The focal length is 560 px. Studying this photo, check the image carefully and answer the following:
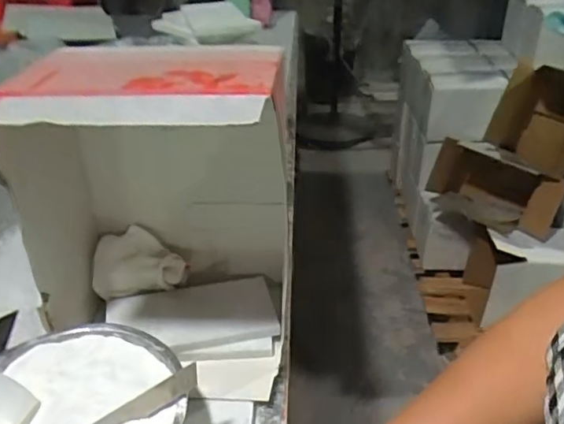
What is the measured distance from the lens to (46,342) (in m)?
0.450

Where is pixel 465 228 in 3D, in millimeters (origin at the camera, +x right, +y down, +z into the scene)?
(489, 45, 1501)

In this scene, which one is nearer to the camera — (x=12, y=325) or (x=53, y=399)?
(x=53, y=399)

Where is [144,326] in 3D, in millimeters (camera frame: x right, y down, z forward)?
(-125, 104, 506)

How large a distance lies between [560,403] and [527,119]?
1.843 meters

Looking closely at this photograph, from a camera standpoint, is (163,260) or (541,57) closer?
(163,260)

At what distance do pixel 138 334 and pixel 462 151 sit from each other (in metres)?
1.448

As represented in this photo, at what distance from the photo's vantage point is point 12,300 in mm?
576

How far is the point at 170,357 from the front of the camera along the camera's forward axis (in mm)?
428

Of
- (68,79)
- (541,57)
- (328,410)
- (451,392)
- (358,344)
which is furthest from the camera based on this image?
(541,57)

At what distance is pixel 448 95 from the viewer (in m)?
1.921

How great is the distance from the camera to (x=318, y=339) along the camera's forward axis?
1595mm

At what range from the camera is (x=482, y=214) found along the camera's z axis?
174.8 centimetres

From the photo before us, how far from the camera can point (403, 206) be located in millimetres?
2225

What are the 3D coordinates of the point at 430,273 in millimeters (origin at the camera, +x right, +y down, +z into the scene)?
(481, 200, 1818)

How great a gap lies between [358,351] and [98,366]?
1.273m

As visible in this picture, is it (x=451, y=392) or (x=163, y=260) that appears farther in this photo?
(x=163, y=260)

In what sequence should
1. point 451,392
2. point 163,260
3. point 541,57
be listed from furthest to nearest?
point 541,57, point 163,260, point 451,392

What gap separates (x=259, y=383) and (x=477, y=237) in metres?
1.172

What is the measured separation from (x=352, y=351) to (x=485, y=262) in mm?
456

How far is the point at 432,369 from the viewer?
1.662 meters

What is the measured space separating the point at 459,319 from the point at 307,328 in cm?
44.6

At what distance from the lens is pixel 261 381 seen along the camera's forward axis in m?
0.475
